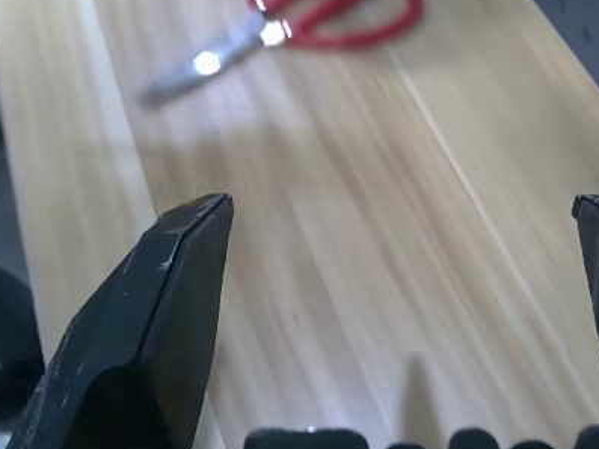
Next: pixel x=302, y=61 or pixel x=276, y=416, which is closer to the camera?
pixel x=276, y=416
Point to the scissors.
x=319, y=2
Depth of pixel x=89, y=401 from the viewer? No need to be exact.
8cm
